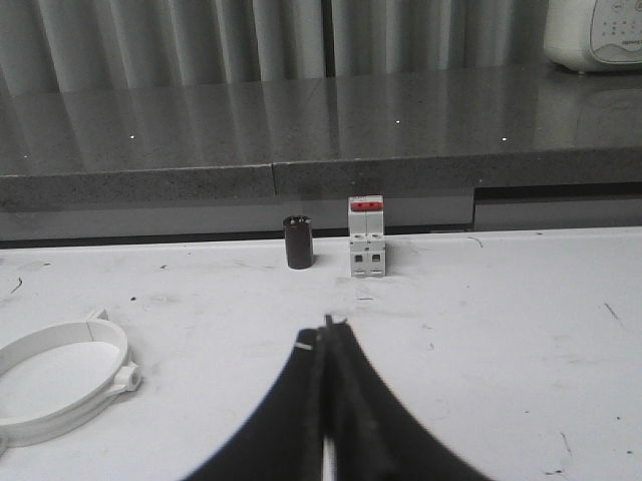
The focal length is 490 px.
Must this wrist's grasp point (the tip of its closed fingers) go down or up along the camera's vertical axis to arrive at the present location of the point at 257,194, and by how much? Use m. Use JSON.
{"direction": "up", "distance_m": 0.072}

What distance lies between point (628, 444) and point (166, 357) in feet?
1.108

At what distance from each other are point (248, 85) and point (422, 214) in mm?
647

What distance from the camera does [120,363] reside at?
15.15 inches

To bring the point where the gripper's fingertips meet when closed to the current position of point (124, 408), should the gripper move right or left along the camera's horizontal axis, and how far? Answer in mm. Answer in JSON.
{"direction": "left", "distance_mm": 145}

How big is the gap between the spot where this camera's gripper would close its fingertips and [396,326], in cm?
32.4

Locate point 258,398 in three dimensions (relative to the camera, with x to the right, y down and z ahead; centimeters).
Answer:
(-4.4, 12.5, 36.5)

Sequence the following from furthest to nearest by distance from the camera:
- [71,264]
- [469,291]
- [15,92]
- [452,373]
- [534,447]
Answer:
[15,92], [71,264], [469,291], [452,373], [534,447]

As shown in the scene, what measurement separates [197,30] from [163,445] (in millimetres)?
1029

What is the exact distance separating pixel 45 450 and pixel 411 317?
295 millimetres

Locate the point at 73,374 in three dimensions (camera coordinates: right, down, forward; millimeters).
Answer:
(-200, 119, 407)

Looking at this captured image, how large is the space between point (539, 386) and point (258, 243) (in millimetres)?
345

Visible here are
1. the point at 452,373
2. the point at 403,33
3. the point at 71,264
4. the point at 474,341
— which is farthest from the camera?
the point at 403,33

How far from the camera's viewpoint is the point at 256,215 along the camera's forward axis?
0.599 metres

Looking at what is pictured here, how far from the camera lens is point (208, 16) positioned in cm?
115.0

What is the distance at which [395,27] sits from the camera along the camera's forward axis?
1.096 m

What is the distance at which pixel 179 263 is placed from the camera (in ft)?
1.855

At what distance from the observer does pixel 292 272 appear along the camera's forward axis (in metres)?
0.528

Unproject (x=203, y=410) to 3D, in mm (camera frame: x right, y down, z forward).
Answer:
(-83, 131, 358)

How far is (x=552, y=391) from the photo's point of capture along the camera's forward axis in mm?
348

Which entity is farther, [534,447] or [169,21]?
[169,21]

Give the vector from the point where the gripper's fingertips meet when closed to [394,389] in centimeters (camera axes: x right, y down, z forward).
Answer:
(5.3, 8.5, 24.5)

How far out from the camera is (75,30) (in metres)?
1.184

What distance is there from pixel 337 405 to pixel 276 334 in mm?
360

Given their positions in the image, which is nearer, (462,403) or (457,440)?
(457,440)

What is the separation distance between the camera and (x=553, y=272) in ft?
1.604

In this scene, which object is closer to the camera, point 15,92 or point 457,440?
point 457,440
